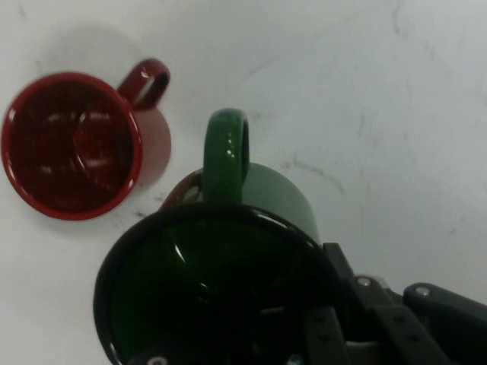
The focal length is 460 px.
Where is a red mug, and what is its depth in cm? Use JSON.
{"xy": [74, 132], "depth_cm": 37.8}
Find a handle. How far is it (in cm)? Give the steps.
Pixel: (142, 87)
Endpoints: (131, 104), (162, 63)
Size in pixels = √((162 - 131)² + (104 - 63)²) = 51 px
True size ≈ 3.6 cm
Depth = focal length · true size / size in pixels = 460 · 3.6 / 51 = 32.5 cm
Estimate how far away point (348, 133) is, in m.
0.36
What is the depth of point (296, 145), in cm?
36.3
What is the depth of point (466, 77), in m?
0.34
